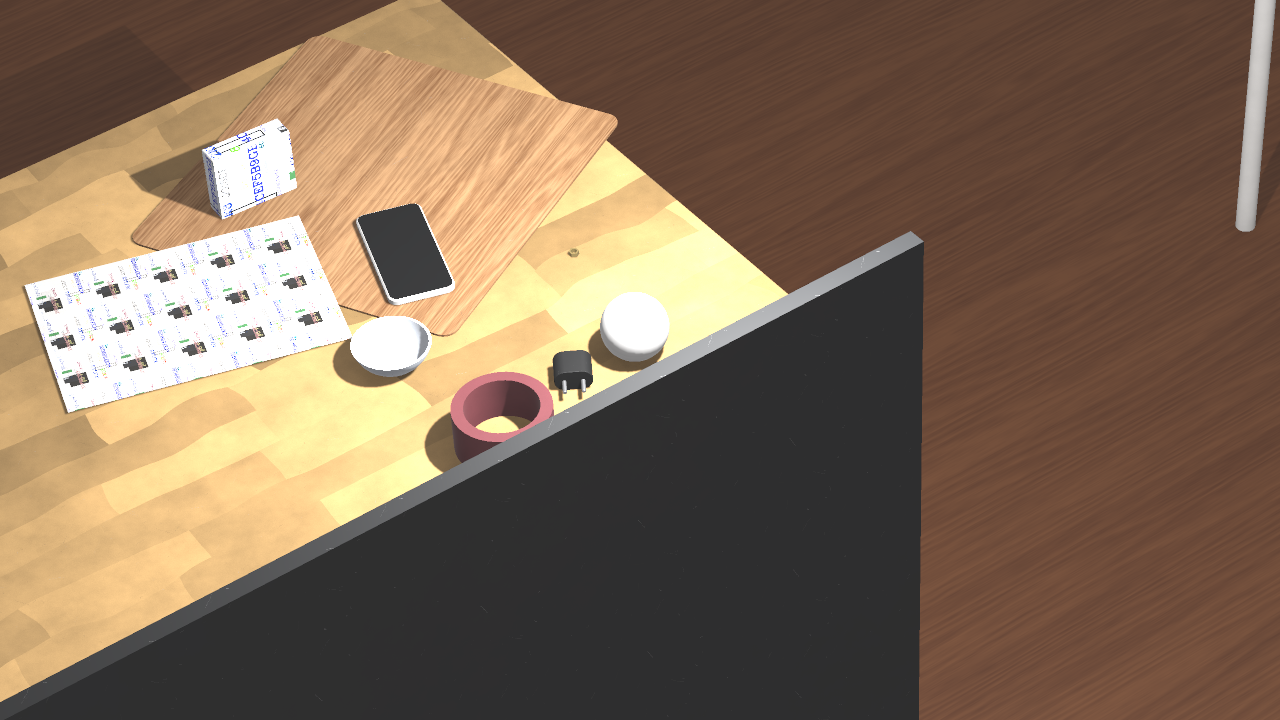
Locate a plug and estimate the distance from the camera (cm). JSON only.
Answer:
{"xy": [572, 370], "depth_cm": 355.0}

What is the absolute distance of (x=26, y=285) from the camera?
12.200ft

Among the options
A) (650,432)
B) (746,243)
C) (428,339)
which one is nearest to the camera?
(650,432)

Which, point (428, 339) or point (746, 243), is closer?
point (428, 339)

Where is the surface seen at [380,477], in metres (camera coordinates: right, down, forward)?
(-0.254, 0.115, 3.484)

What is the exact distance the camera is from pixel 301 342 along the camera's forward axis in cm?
363.3

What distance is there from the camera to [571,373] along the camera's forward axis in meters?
3.550

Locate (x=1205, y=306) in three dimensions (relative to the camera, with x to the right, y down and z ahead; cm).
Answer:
(78.9, -7.5, 497.4)

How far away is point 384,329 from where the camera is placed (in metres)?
3.621

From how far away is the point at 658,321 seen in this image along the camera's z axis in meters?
3.554

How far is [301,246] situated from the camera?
12.287 feet

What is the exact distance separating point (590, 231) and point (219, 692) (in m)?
0.805

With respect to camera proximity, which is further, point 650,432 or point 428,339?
point 428,339

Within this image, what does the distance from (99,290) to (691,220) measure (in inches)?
24.50

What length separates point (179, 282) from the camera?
3.711 metres

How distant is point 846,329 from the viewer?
3.405m

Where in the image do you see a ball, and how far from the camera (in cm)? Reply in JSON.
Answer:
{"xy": [634, 326], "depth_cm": 354.4}

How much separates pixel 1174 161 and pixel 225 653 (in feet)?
8.025

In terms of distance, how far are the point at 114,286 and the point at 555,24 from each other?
1.916 m
